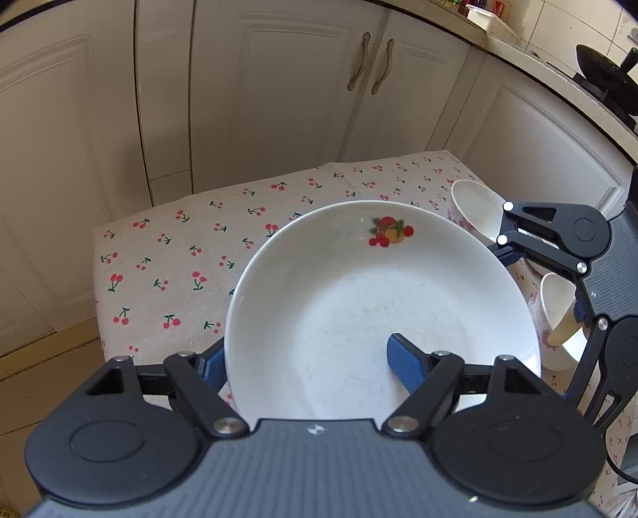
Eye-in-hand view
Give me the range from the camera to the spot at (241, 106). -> 46 cm.
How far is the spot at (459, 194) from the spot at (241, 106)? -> 39 cm.
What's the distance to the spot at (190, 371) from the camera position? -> 9 cm.
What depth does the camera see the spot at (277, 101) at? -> 50 cm.
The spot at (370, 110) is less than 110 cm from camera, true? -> Yes.
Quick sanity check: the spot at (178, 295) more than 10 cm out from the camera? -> Yes.
